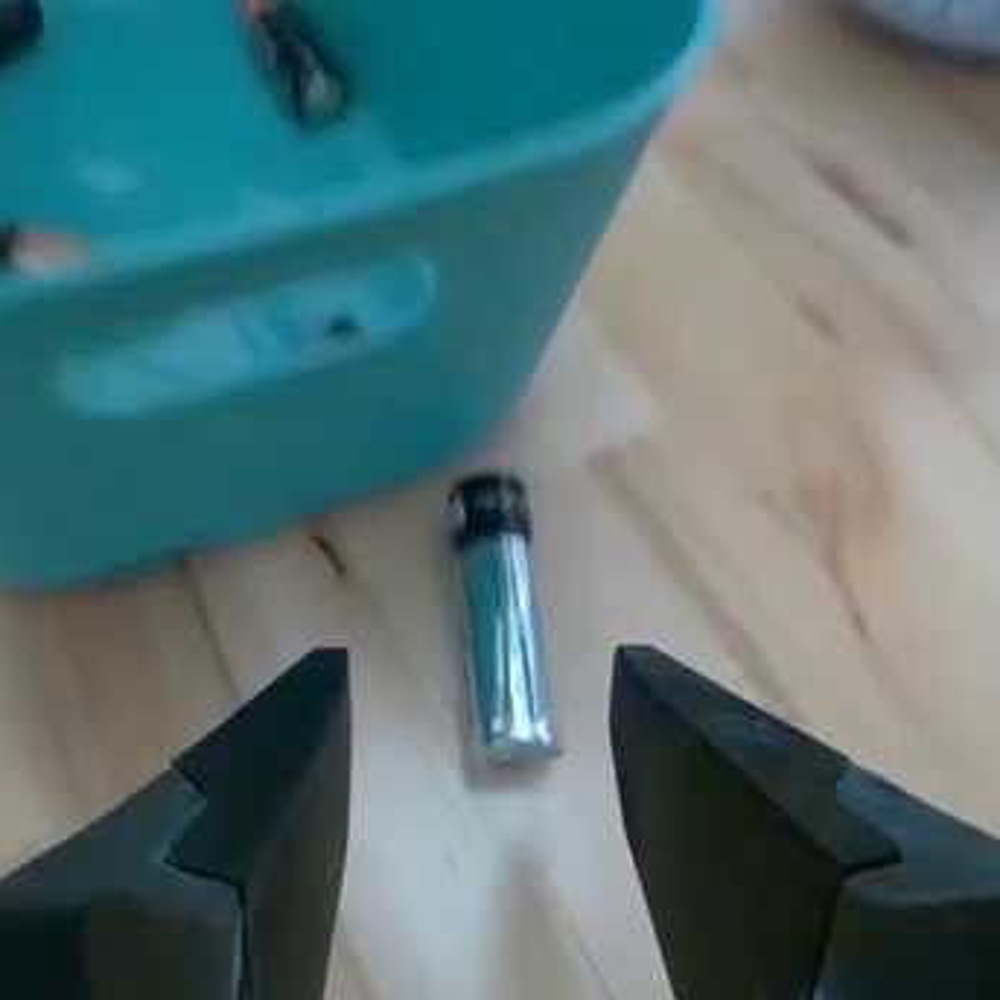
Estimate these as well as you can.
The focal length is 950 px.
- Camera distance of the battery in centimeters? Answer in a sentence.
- Its depth is about 15 cm.
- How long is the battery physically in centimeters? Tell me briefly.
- Approximately 5 cm.
